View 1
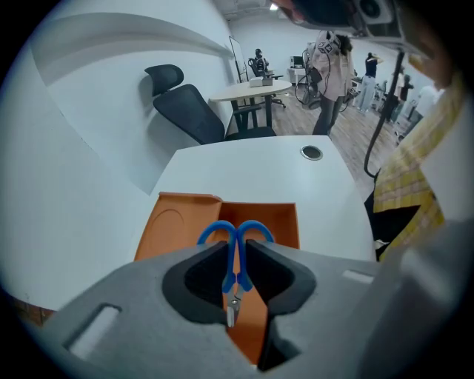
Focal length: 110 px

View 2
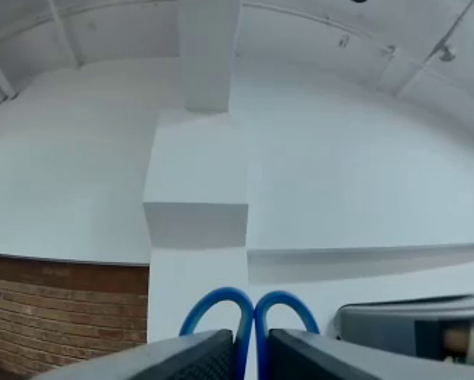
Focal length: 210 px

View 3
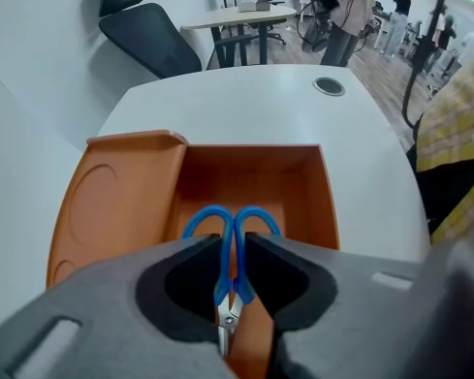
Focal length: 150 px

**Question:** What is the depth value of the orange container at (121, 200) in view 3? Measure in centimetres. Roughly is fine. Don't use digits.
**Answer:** eleven centimetres

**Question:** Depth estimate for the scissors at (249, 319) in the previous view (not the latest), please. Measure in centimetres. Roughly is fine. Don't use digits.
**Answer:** ten centimetres

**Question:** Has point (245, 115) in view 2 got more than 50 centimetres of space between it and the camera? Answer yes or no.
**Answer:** yes

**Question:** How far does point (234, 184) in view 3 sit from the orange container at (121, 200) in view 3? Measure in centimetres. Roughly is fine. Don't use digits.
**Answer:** eleven centimetres

